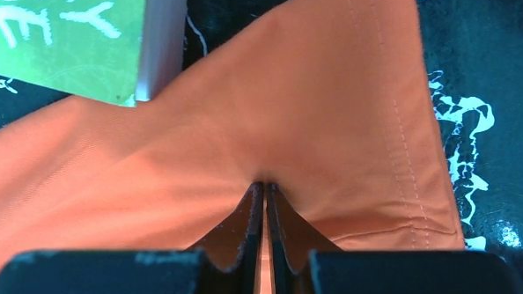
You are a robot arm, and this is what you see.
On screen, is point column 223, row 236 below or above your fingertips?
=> below
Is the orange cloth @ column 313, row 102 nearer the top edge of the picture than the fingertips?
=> yes
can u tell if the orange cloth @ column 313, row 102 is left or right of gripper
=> right
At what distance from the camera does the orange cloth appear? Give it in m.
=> 0.13 metres
